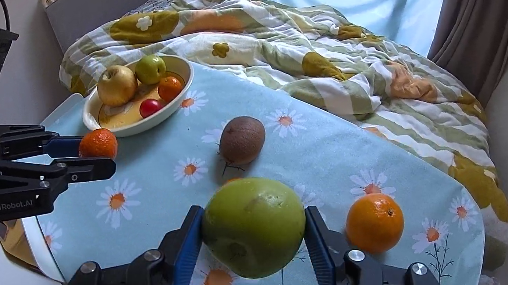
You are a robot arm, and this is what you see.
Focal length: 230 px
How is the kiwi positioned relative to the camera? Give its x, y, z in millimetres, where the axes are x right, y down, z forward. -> -10, -16, 243
